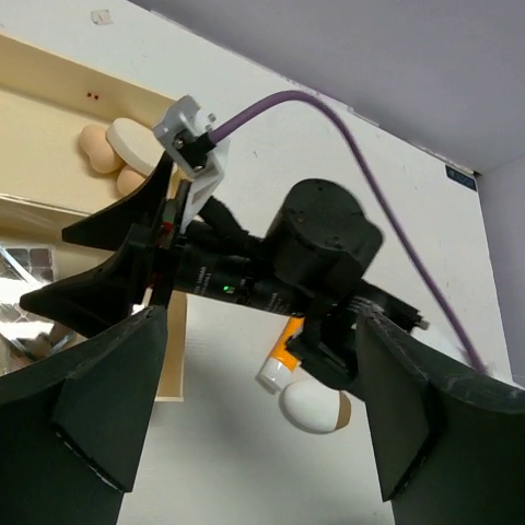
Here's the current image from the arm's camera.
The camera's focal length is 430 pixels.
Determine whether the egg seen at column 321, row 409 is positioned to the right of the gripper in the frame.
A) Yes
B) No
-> A
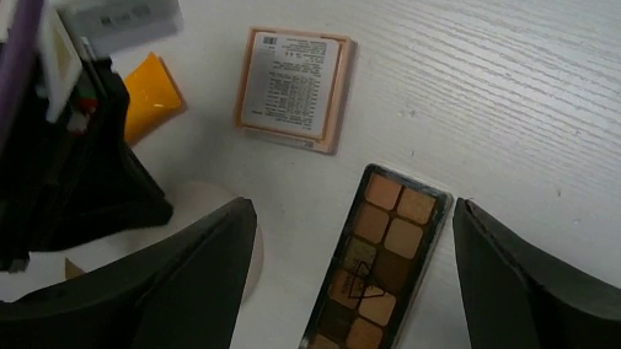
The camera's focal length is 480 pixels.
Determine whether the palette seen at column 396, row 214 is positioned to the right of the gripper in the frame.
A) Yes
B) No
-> A
